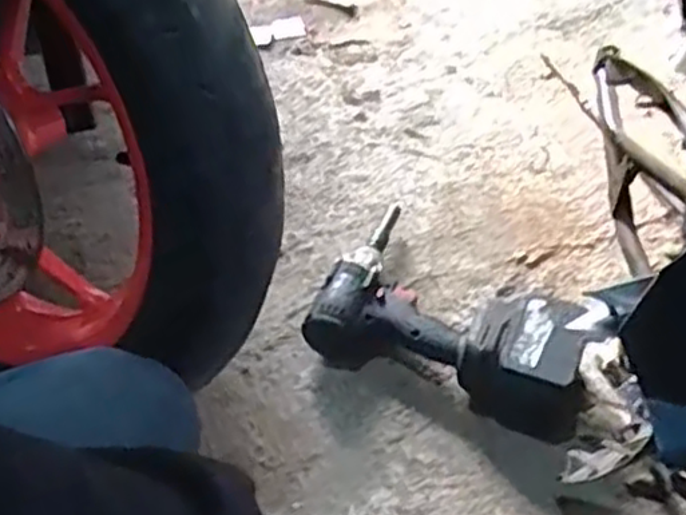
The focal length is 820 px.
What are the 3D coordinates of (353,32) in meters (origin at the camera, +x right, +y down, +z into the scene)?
(0.016, -0.341, 1.242)

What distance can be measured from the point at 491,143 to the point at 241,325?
0.550 meters

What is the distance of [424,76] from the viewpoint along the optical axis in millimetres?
1177

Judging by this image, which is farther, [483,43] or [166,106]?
[483,43]

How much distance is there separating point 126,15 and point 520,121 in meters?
0.677

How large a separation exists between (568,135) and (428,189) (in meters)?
0.215

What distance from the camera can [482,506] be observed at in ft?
2.361

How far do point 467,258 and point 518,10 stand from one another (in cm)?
55.9

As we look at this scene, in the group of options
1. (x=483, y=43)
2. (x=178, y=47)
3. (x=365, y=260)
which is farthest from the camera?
(x=483, y=43)

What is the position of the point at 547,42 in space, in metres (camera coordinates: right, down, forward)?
(0.307, -0.323, 1.229)

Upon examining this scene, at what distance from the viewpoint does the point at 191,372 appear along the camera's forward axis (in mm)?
629

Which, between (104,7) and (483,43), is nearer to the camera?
(104,7)

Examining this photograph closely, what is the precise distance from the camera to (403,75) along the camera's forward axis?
3.873ft

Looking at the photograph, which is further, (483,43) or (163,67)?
(483,43)

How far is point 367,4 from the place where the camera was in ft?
4.282

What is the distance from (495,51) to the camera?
121.0 centimetres

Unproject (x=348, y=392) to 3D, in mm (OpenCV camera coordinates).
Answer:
(5, 133, 801)

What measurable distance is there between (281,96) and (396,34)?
0.771 feet

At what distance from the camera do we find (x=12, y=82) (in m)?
0.600

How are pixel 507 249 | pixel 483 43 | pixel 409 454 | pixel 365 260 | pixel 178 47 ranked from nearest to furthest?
pixel 178 47, pixel 409 454, pixel 365 260, pixel 507 249, pixel 483 43

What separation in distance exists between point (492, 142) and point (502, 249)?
198 mm

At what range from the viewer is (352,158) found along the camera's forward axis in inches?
41.24

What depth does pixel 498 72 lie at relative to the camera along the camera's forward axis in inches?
46.29
